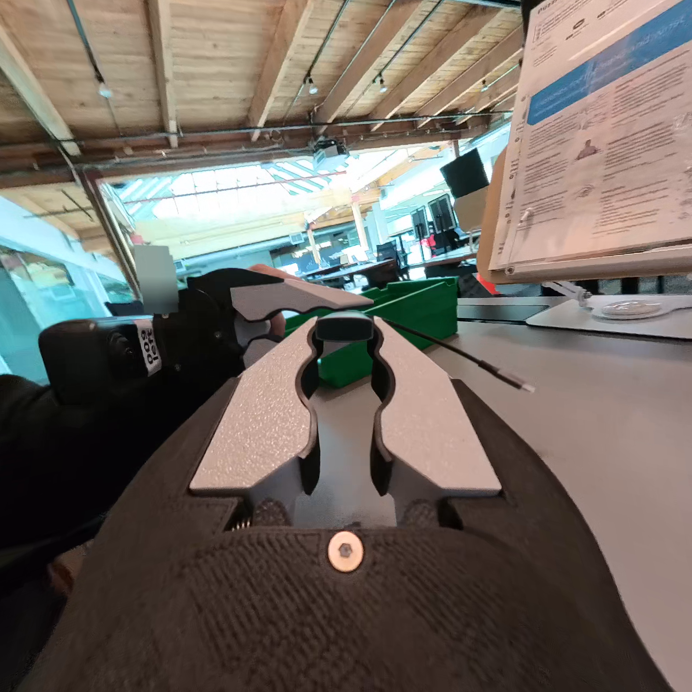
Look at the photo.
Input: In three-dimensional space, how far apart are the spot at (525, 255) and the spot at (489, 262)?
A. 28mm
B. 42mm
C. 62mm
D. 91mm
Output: C
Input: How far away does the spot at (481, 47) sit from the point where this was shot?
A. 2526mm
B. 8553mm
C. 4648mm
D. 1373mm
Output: C
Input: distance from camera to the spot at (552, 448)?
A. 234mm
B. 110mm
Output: A
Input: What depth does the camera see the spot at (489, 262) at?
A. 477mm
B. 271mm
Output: A
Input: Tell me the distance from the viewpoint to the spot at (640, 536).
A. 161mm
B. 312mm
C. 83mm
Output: A
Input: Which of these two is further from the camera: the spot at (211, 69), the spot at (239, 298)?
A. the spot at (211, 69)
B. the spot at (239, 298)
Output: A
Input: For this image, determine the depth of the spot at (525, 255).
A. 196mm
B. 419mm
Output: B
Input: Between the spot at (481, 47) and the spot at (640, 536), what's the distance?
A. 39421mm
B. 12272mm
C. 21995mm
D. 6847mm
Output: D
